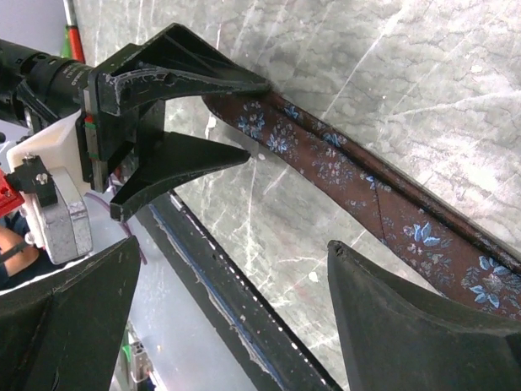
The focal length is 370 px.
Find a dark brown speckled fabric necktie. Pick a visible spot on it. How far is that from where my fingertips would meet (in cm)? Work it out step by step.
Where the fingertips would meet: pixel (231, 247), depth ≈ 14.9 cm
Dark brown speckled fabric necktie: pixel (465, 263), depth ≈ 17.7 cm
Ahead = object depth - fingertip depth = 17.7 - 14.9 = 2.8 cm
Right of the fingertips ≈ 11.3 cm
Down from the fingertips ≈ 1.2 cm
Straight-line distance = √(ahead² + right² + down²) = √(2.8² + 11.3² + 1.2²) = 11.7 cm
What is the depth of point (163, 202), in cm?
51.0
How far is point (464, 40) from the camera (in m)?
0.165
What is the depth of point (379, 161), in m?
0.214
